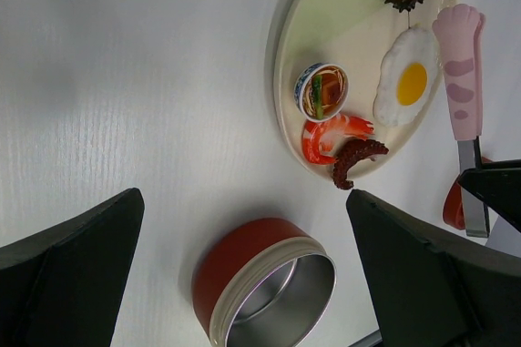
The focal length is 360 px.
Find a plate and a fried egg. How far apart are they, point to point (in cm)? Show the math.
Plate: pixel (340, 23), depth: about 25.8 cm
Fried egg: pixel (409, 68), depth: about 31.3 cm
Gap in the image plane: about 7.8 cm
Depth gap = 31.3 - 25.8 = 5.5 cm
Distance = sqrt(gap in the image plane^2 + depth gap^2) = sqrt(7.8^2 + 5.5^2) = 9.5 cm
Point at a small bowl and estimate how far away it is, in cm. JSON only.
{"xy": [308, 75], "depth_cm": 23.4}
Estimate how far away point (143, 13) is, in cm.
18.7
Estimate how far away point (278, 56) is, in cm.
23.6
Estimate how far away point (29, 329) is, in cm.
7.3
